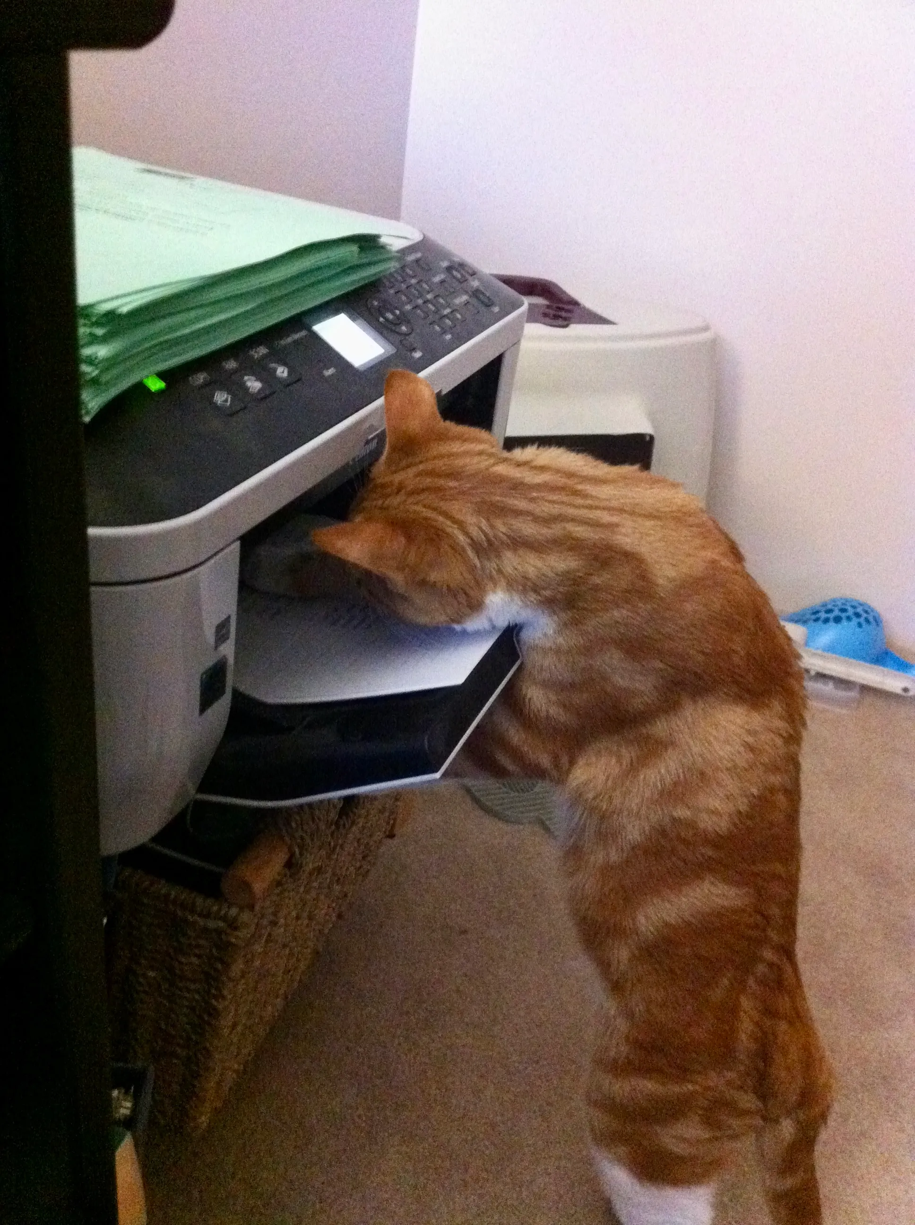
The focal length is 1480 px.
From the viewpoint of this photo, the white printed paper at <343, 652> is 102.6 cm away.
From the lens, the paper output tray at <352, 740> is about 94.9 cm away.
In this image, the depth of the spot at <486, 542> is roughly 106.6 cm.
In the real scene, the white printed paper at <343, 652> and the wicker basket at <229, 957> are separated by 25.3 cm, point to point.
